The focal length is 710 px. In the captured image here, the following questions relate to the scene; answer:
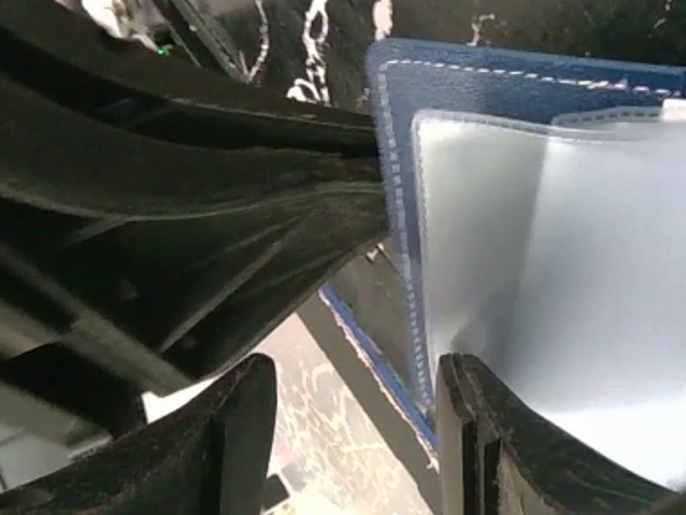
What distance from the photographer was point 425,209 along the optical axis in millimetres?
139

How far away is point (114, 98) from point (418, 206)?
6.0 cm

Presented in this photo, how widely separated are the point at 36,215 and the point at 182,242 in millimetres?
35

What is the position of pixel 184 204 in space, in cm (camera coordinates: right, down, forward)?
(-2.7, -0.9, 12.6)

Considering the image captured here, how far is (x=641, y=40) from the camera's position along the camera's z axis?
0.130 metres

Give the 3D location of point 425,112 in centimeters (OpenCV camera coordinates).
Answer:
(1.5, -2.6, 13.0)

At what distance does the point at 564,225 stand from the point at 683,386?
4.1 centimetres

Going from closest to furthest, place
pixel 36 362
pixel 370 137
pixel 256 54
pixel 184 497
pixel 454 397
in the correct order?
pixel 184 497 → pixel 454 397 → pixel 36 362 → pixel 370 137 → pixel 256 54

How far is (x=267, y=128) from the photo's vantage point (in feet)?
0.497

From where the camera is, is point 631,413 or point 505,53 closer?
point 505,53

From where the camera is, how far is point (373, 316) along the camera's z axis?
12.19 inches

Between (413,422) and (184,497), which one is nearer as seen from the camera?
(184,497)

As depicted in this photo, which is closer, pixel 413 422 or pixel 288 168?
pixel 288 168

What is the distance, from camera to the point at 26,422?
141 mm

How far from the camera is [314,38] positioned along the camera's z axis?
0.805ft

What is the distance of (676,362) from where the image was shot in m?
0.136

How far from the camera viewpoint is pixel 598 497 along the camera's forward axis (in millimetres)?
68

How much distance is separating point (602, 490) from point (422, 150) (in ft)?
0.254

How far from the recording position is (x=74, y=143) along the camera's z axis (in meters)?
0.115

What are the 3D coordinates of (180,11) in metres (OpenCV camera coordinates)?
(-0.079, -0.120, 0.357)

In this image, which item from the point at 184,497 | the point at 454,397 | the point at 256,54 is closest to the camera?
the point at 184,497

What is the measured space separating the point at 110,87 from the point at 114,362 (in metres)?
0.056

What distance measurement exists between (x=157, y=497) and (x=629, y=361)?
0.336ft
